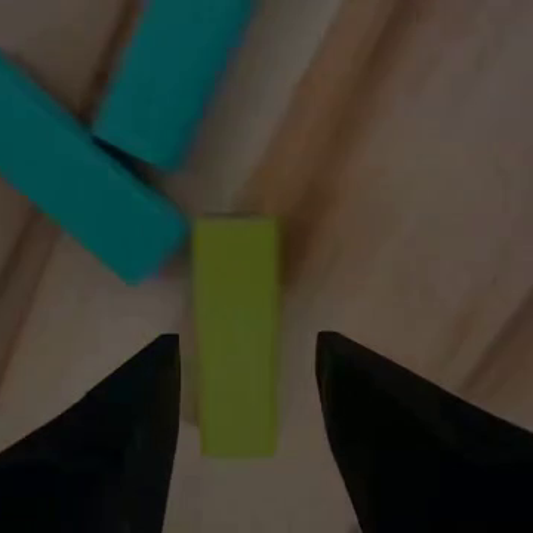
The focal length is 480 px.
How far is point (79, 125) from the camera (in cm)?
13.0
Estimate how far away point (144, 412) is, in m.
0.069
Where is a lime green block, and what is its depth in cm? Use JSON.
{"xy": [234, 333], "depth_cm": 13.6}
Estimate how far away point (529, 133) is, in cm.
13.1
